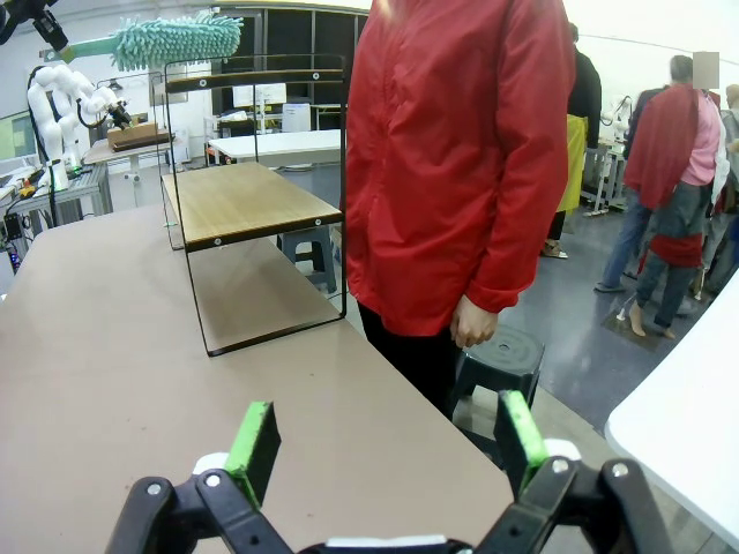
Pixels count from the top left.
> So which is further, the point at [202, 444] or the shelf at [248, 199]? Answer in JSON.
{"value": "shelf at [248, 199]"}
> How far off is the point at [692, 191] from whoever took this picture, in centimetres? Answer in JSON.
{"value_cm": 160.4}
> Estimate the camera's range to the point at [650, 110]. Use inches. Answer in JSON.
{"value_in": 65.0}
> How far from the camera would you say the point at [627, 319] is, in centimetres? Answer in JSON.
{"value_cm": 217.1}
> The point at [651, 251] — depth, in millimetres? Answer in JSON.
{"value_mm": 1895}
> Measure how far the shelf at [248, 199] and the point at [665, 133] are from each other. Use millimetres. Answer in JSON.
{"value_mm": 2043}
